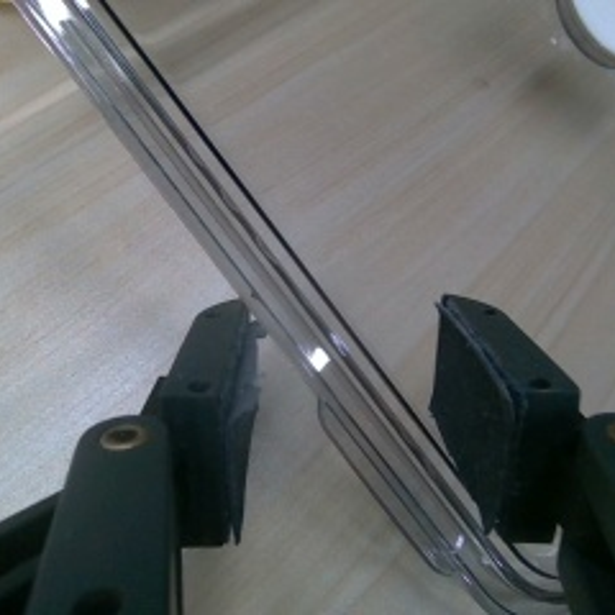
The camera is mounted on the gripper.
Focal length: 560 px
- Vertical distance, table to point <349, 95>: 0.00 metres
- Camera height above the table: 0.13 metres
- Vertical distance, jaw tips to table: 0.02 metres
